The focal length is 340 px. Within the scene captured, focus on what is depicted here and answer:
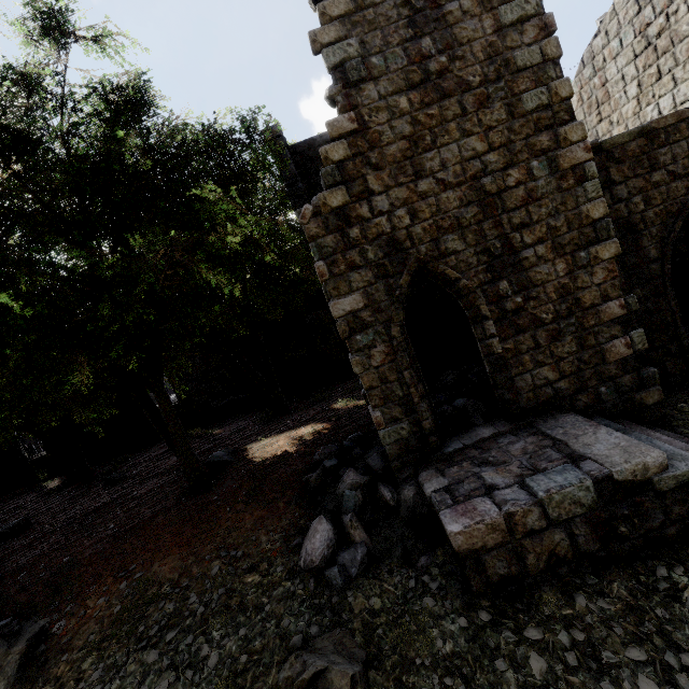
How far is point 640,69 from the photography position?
1036 cm

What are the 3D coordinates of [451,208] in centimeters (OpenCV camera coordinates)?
(219, -279, 705)

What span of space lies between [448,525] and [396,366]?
3112 millimetres

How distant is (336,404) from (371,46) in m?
11.9

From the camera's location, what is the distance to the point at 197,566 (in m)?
7.35

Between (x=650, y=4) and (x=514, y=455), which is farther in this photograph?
(x=650, y=4)

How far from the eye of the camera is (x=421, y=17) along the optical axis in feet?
22.0

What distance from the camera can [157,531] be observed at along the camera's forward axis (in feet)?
28.7

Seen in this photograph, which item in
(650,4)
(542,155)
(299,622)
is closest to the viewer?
(299,622)

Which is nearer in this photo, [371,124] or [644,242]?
[371,124]

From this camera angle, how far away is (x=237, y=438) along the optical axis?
579 inches

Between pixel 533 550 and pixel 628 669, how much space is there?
145cm

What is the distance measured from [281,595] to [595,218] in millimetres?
9593

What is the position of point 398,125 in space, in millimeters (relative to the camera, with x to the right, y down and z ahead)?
(1086, -4375, 6879)

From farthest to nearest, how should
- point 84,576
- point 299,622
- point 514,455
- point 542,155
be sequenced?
point 84,576 > point 542,155 > point 514,455 > point 299,622

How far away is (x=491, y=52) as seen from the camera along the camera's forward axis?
6805mm

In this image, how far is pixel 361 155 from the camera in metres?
6.91

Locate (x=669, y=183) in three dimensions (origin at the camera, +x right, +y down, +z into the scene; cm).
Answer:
(776, -385, 823)

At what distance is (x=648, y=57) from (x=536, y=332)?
975 centimetres

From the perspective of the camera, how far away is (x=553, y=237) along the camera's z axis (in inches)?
282

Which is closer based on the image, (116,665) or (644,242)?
(116,665)

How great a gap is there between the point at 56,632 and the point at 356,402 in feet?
33.8

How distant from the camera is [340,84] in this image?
676cm
